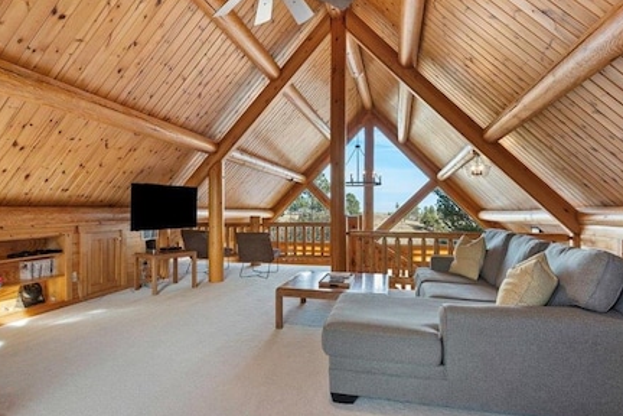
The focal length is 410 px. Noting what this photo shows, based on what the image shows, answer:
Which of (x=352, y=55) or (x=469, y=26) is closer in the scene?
(x=469, y=26)

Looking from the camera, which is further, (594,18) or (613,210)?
(613,210)

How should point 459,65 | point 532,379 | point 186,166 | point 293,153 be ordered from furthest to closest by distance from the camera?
point 293,153 > point 186,166 > point 459,65 > point 532,379

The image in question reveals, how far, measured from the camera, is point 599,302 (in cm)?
217

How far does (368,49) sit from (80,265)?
457cm

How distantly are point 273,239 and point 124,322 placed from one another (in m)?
5.52

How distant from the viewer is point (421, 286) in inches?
155

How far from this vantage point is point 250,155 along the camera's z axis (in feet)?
25.3

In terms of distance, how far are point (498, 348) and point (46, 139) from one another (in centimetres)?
406

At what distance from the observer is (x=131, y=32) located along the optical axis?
366cm

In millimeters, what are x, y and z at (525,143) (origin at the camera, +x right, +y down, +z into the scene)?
(2369, -712, 4698)

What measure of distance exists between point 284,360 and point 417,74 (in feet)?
13.0

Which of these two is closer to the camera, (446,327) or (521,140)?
(446,327)

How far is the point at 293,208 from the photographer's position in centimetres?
1387

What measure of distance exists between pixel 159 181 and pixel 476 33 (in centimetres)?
453

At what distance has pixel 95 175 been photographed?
483 cm

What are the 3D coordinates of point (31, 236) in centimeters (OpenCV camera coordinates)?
(-302, 30, 431)

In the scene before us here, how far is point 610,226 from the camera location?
4357 millimetres

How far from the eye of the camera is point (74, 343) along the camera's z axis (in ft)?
11.1

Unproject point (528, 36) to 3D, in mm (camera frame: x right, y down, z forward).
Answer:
(1634, -1292, 3203)

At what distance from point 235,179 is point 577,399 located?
7151mm

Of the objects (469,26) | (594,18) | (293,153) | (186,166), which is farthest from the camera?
(293,153)

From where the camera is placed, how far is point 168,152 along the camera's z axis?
18.2 ft
